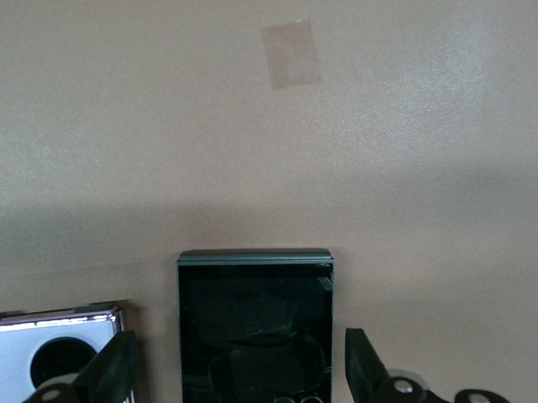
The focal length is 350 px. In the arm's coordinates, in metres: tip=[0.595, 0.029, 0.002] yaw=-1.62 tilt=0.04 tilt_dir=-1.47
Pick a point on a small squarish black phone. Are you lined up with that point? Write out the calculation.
Small squarish black phone: pixel (256, 331)
Where the gripper would land: (242, 336)
Offset right in the image: about 0.006 m
Offset up in the image: about 0.002 m
Image right, in the arm's axes = (cos(yaw), sin(yaw)) = (cos(-1.62), sin(-1.62)) = (-0.049, -0.999)
Image up, in the arm's axes = (-sin(yaw), cos(yaw)) = (0.999, -0.049)
Move = offset right * image right + offset up * image up = 0.006 * (-0.049, -0.999) + 0.002 * (0.999, -0.049) = (0.002, -0.006) m
Goal = tip + move = (0.595, 0.029) + (0.002, -0.006) = (0.597, 0.023) m
Length of the move = sqrt(0.002^2 + (-0.006)^2) = 0.006 m
Lined up (within 0.02 m)? 0.006 < 0.02, so yes
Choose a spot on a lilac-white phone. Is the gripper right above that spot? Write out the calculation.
Lilac-white phone: pixel (43, 358)
Where the gripper would land: (242, 336)
Offset right in the image: about -0.091 m
Offset up in the image: about -0.005 m
Image right, in the arm's axes = (cos(yaw), sin(yaw)) = (cos(-1.62), sin(-1.62)) = (-0.049, -0.999)
Image up, in the arm's axes = (-sin(yaw), cos(yaw)) = (0.999, -0.049)
Move = offset right * image right + offset up * image up = -0.091 * (-0.049, -0.999) + (-0.005) * (0.999, -0.049) = (-0.001, 0.091) m
Goal = tip + move = (0.595, 0.029) + (-0.001, 0.091) = (0.594, 0.120) m
Length of the move = sqrt((-0.001)^2 + 0.091^2) = 0.091 m
Lined up (within 0.02 m)? 0.091 >= 0.02, so no
